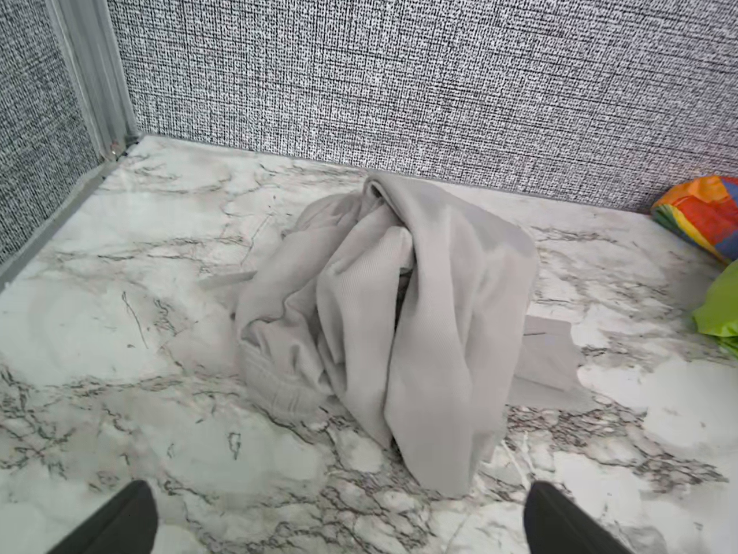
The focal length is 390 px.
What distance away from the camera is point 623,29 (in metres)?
0.44

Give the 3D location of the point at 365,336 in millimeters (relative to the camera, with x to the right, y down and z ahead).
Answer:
(-3, 31, 213)

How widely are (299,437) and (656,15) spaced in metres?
0.53

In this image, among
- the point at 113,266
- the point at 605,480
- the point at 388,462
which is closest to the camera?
the point at 388,462

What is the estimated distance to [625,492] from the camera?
0.868 feet

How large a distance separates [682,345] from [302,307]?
347mm

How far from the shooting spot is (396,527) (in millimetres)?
222

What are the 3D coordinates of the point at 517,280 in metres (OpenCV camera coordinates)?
(0.089, 0.002, 0.245)

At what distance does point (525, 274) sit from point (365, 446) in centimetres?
14.3

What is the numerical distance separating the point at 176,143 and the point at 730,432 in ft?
1.93

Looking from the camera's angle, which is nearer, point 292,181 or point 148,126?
point 292,181

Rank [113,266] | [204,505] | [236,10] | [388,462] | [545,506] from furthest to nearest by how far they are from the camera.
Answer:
[236,10]
[113,266]
[388,462]
[204,505]
[545,506]

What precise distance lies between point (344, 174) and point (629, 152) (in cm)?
36.4

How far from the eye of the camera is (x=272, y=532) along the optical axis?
0.21 m

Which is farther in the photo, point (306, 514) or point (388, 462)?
point (388, 462)

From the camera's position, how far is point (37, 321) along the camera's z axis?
262mm

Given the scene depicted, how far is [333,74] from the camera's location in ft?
1.54

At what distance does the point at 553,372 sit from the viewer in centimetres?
32.0

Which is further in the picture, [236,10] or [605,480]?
[236,10]

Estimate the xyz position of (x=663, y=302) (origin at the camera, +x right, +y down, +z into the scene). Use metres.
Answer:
(0.289, 0.024, 0.409)

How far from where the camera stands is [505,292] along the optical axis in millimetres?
242

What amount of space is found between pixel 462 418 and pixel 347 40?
407mm

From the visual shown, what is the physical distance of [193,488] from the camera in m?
0.21
